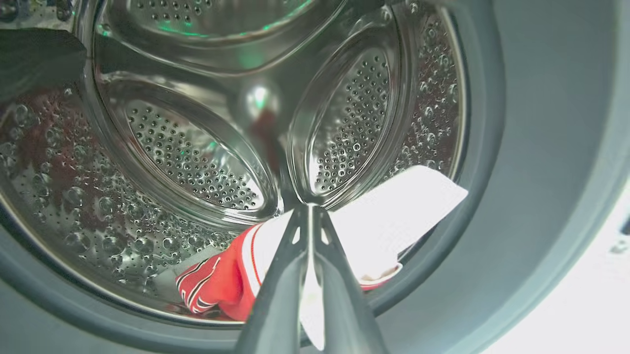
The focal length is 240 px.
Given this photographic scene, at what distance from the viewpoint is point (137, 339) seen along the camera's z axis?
0.598 feet

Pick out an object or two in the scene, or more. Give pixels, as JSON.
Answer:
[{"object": "red garment", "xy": [222, 282]}, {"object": "steel drum", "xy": [187, 157]}]

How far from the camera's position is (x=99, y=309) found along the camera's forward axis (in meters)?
0.18

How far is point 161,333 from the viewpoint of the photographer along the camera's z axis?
0.628 ft

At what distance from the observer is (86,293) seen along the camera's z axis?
0.608 ft

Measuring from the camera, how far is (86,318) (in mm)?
172

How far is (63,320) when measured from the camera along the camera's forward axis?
0.16m

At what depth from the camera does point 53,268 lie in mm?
179
